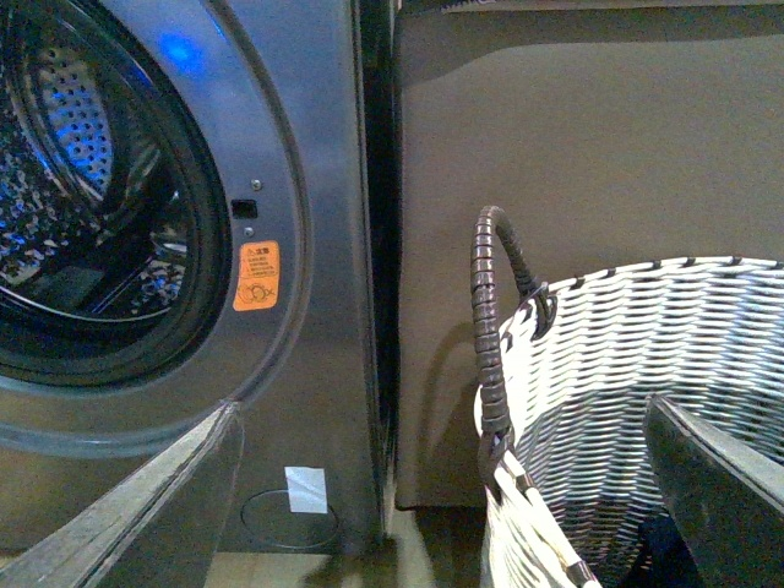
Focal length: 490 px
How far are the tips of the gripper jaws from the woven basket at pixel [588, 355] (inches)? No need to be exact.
12

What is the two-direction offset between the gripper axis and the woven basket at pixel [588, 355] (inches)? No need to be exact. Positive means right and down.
(6, 6)

